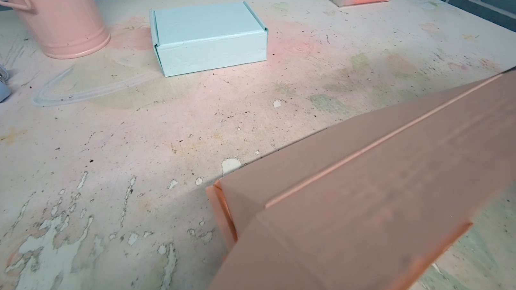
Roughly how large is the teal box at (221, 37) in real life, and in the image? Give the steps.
Real size ≈ 15.2 cm
Edges: (153, 43), (267, 33)
Size in the image = √((267 − 153)² + (43 − 33)²) = 114 px
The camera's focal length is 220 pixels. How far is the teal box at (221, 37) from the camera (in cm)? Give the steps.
Depth = focal length × real size ÷ size in the image = 220 × 15.2 ÷ 114 = 29.3 cm
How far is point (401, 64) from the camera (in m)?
0.345
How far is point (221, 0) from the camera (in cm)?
47.3
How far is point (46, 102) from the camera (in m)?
0.261
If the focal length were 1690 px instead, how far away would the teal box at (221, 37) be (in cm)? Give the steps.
Depth = focal length × real size ÷ size in the image = 1690 × 15.2 ÷ 114 = 225.3 cm
